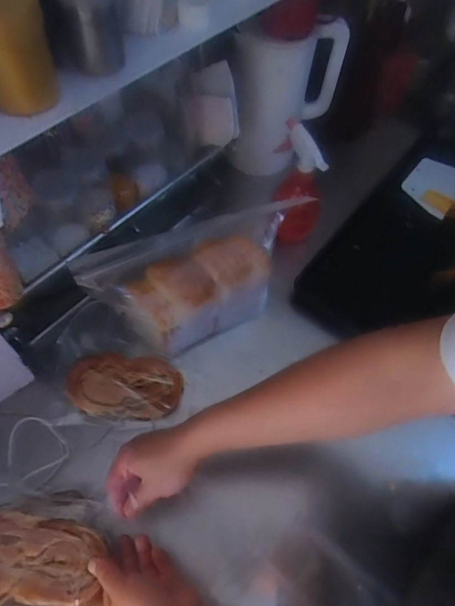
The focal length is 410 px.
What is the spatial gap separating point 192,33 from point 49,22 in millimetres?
155

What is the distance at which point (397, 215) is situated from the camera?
2.723ft

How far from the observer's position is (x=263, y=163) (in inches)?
40.15

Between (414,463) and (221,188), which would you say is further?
(221,188)

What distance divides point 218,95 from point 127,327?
38.2 centimetres

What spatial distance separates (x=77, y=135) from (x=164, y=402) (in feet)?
1.289

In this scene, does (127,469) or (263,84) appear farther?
(263,84)

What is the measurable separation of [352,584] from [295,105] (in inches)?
34.55

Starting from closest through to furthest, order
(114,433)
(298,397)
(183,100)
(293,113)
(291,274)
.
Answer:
(298,397)
(114,433)
(183,100)
(291,274)
(293,113)

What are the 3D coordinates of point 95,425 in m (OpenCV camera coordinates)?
(-0.192, 0.179, 0.573)

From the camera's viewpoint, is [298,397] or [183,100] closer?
[298,397]

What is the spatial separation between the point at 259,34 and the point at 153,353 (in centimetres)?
51.9

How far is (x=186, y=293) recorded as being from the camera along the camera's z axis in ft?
1.870

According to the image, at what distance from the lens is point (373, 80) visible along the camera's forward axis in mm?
1098

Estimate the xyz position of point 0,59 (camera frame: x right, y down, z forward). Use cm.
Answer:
(-17.4, -18.4, 32.6)

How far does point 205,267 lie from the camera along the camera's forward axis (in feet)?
1.940

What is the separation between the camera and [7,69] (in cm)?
33.3

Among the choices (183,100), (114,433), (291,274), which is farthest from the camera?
(291,274)

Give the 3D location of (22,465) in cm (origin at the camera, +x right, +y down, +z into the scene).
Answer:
(-28.1, 22.4, 53.5)

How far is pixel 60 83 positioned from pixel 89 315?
1.077ft

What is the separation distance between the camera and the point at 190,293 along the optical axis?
57.3 centimetres

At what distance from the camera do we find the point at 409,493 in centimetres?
55.2

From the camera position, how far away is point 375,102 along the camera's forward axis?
119.0 cm
